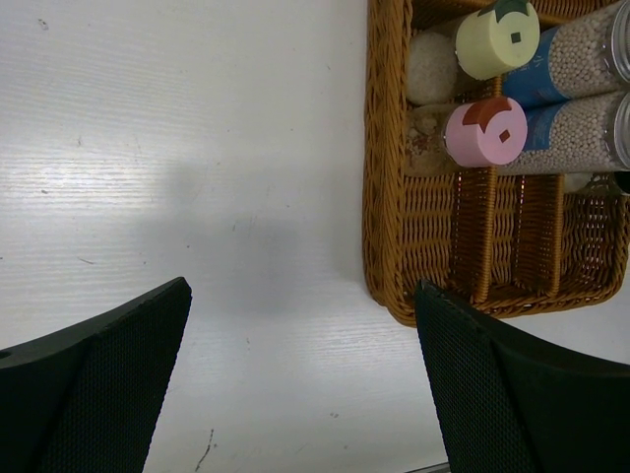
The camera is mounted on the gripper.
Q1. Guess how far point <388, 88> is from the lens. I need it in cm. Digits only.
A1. 30.2

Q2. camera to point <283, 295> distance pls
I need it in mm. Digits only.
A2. 349

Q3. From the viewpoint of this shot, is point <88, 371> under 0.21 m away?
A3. Yes

